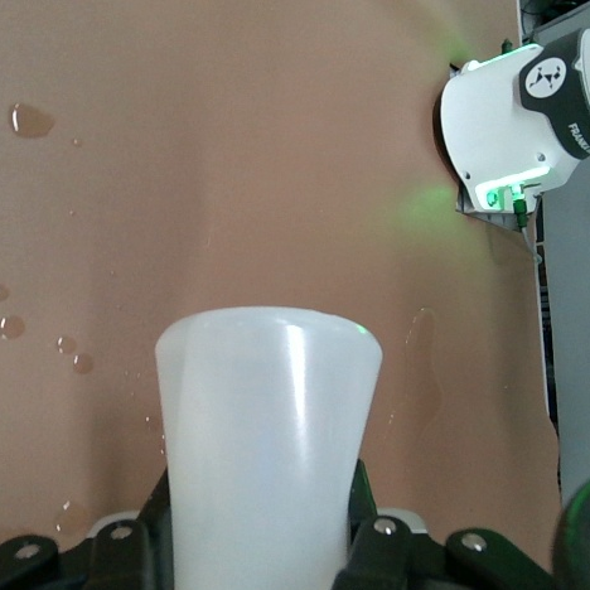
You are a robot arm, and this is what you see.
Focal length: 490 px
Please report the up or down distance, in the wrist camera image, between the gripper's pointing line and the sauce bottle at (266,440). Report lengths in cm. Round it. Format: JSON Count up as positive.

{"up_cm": 3}

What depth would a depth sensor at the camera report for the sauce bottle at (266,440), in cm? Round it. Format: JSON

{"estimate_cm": 12}

